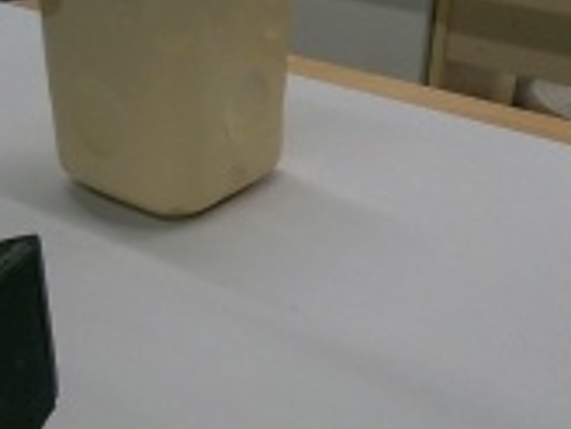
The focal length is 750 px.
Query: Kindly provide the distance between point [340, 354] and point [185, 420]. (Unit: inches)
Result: Roughly 2.2 inches
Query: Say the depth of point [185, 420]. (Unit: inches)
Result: Roughly 8.5 inches
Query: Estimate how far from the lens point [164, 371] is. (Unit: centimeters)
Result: Roughly 23.5 centimeters
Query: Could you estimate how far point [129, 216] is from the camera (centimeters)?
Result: Roughly 32.1 centimeters
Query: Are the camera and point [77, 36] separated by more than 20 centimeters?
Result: Yep
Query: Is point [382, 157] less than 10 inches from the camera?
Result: Nope
